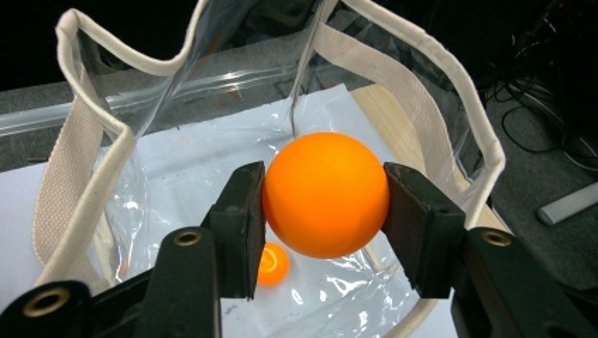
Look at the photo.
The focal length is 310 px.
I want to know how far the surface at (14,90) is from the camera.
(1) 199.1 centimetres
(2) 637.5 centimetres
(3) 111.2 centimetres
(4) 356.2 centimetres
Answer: 3
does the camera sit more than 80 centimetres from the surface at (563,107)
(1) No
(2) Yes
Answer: 2
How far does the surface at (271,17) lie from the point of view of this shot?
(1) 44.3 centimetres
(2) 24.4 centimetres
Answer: 2
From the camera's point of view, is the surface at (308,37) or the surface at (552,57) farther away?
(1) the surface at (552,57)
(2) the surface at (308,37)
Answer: 1
